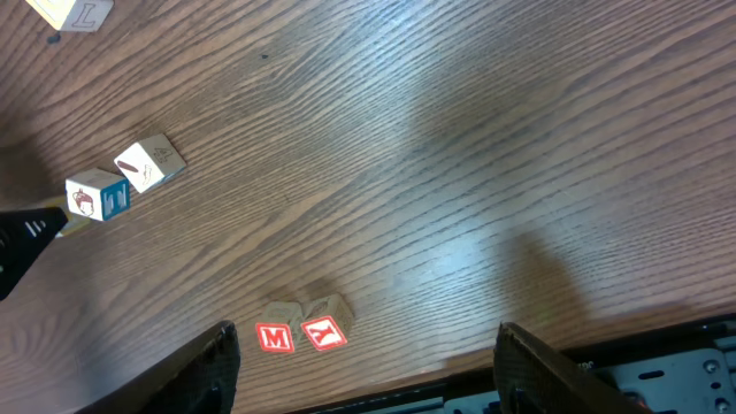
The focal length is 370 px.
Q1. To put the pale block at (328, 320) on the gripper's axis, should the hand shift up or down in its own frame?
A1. down

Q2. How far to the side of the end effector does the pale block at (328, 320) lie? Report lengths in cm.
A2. 3.0 to the left

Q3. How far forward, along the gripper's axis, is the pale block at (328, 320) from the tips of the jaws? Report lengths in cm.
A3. 16.2

